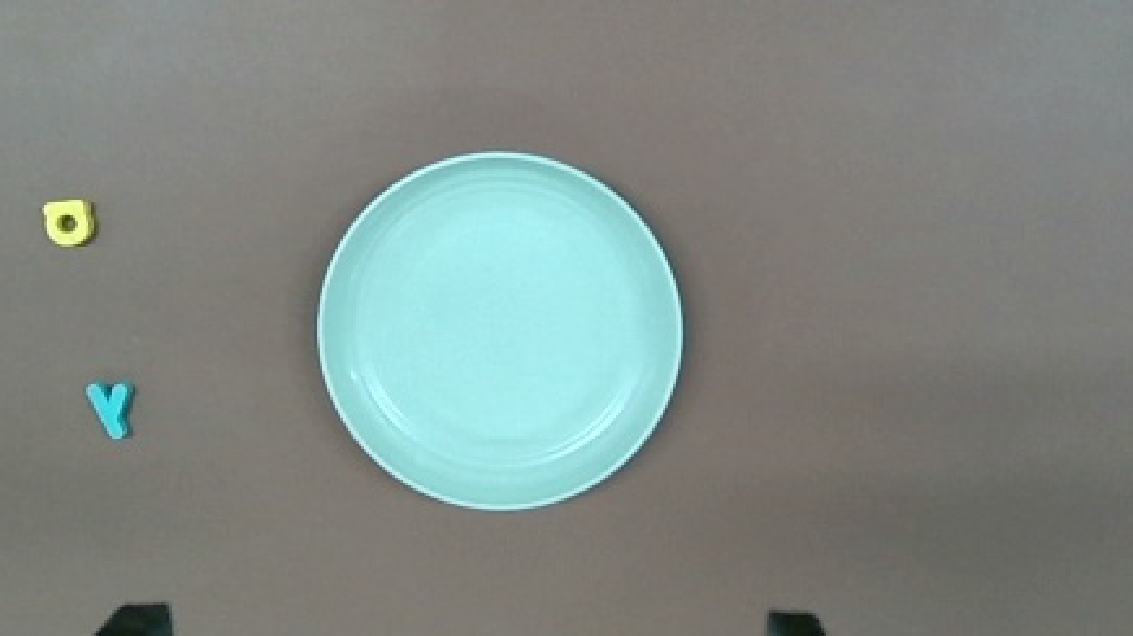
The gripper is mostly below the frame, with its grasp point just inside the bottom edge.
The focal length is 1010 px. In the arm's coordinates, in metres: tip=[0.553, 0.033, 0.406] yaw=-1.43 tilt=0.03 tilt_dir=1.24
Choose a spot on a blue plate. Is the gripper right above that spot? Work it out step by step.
Blue plate: pixel (500, 310)
Going straight down, the gripper lands at: (540, 302)
Offset right in the picture ~ -0.023 m
Offset up in the picture ~ -0.004 m
Picture right, in the arm's axes = (cos(yaw), sin(yaw)) = (cos(-1.43), sin(-1.43)) = (0.140, -0.990)
Picture up, in the arm's axes = (-sin(yaw), cos(yaw)) = (0.990, 0.140)
Move = offset right * picture right + offset up * picture up = -0.023 * (0.140, -0.990) + (-0.004) * (0.990, 0.140) = (-0.007, 0.022) m
Goal = tip + move = (0.553, 0.033) + (-0.007, 0.022) = (0.546, 0.055) m
Length of the move = sqrt((-0.007)**2 + 0.022**2) = 0.023 m
Lined up (within 0.02 m)? 0.023 >= 0.02, so no
